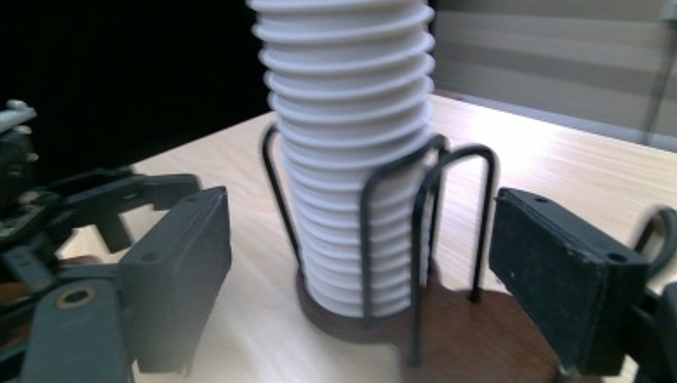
### Let me know the depth of the cups at [347, 143].
1) 17.9 centimeters
2) 6.5 centimeters
3) 10.8 centimeters
1)

### What distance is the spot at [507, 208] from the camera at?
1) 17.8 centimeters
2) 9.6 centimeters
2)

### Check whether the spot at [164, 141] lies at a greater depth than the spot at [465, 23].
1) Yes
2) No
2)

### Roughly how much farther back than the spot at [93, 378] is the spot at [322, 284]?
1) 20.0 centimeters
2) 42.1 centimeters
1)

### Length of the straight line joining the cups at [347, 143] and the spot at [167, 127]?
1) 49.5 centimeters
2) 102.1 centimeters
3) 210.5 centimeters
2)

### distance from camera to the spot at [129, 140]?
1) 200.6 centimeters
2) 396.5 centimeters
3) 101.5 centimeters
4) 783.4 centimeters
3)

